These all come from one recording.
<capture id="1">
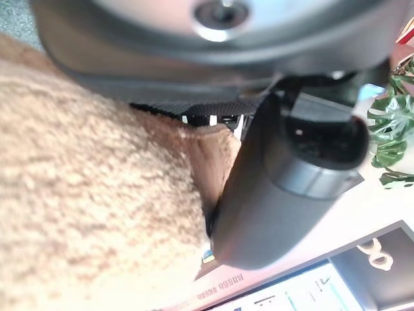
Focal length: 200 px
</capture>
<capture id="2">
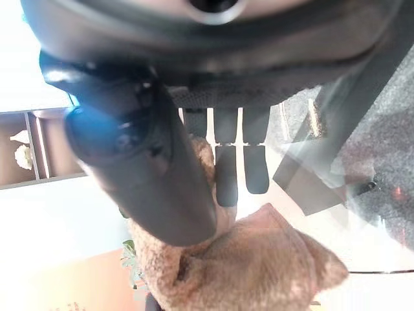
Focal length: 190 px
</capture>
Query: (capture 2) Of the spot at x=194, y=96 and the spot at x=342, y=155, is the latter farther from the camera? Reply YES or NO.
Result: YES.
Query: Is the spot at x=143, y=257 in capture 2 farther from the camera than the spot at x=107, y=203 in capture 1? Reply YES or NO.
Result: YES.
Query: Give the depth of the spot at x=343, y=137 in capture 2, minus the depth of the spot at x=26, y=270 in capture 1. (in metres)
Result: 0.22 m.
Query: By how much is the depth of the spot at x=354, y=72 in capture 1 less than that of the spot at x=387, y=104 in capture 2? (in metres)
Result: 0.17 m.
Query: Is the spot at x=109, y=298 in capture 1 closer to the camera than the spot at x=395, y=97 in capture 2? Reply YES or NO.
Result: YES.
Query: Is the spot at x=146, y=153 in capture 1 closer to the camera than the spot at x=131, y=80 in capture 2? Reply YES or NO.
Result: NO.
